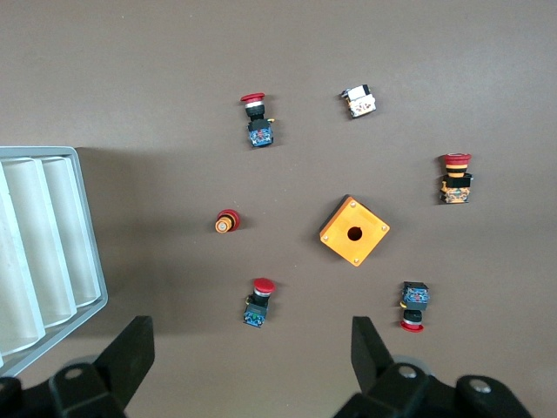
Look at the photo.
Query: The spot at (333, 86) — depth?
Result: 51.7 cm
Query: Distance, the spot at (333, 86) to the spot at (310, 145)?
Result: 9.6 cm
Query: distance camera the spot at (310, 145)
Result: 53.6 cm
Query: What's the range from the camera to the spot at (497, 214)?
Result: 53.8 cm
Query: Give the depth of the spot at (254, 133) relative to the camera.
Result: 51.0 cm
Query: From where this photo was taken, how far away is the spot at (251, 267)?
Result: 58.4 cm
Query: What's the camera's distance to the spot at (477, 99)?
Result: 50.7 cm
